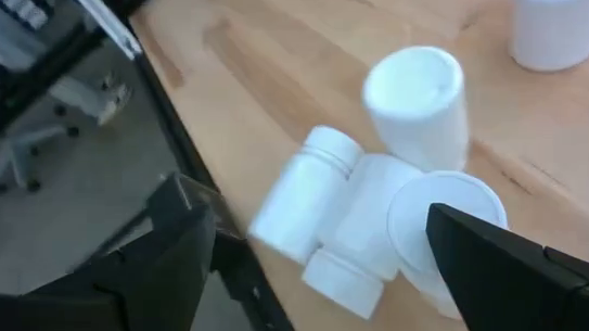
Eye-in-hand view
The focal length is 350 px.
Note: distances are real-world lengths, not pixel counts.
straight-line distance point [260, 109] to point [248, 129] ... 0.020 metres
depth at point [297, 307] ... 0.196 metres
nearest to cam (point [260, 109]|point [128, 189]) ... Point [260, 109]
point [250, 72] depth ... 0.314 metres
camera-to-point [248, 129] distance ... 0.279 metres
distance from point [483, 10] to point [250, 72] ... 0.185 metres
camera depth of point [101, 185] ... 1.868 metres
